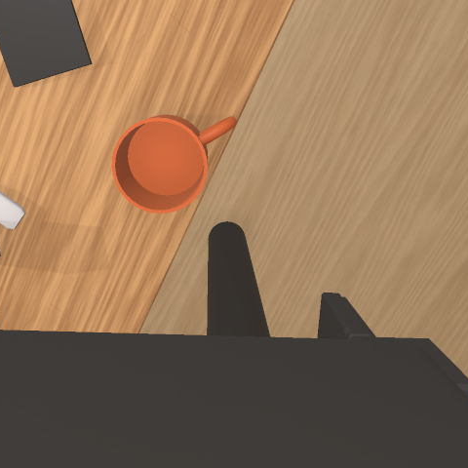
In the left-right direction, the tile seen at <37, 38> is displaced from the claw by 138 mm left.
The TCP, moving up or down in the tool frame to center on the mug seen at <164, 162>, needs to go 7 mm up.
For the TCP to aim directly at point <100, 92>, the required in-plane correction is 81 mm left and 76 mm up.
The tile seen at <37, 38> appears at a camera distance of 482 mm.
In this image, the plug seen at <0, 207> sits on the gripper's left.
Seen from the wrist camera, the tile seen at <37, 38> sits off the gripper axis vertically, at 125 mm up.
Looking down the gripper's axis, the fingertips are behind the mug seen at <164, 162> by 363 mm.
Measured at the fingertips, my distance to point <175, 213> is 371 mm.
